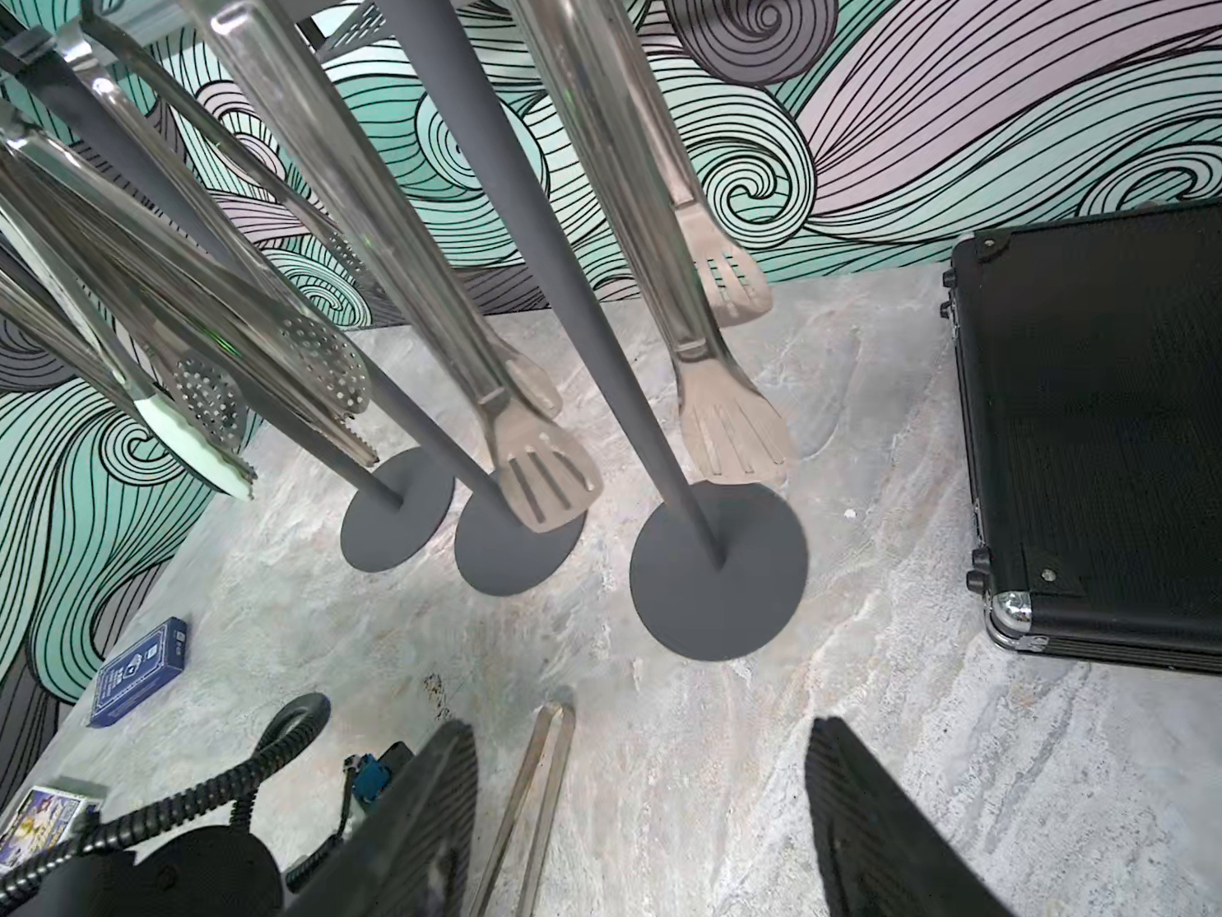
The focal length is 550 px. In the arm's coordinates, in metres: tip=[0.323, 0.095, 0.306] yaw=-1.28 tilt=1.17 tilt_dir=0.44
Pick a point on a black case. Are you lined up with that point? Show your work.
Black case: at (1183, 360)
Where the gripper would land if lowered straight down: (802, 866)
Offset right in the image ≈ 0.280 m
Offset up in the image ≈ 0.234 m
Image right, in the arm's axes = (cos(yaw), sin(yaw)) = (cos(-1.28), sin(-1.28)) = (0.287, -0.958)
Image up, in the arm's axes = (-sin(yaw), cos(yaw)) = (0.958, 0.287)
Move = offset right × image right + offset up × image up = 0.280 × (0.287, -0.958) + 0.234 × (0.958, 0.287) = (0.305, -0.201) m
Goal = tip + move = (0.323, 0.095) + (0.305, -0.201) = (0.628, -0.106) m
Length of the move = √(0.305² + (-0.201)²) = 0.365 m
Lined up (within 0.02 m)? 0.365 ≥ 0.02, so no
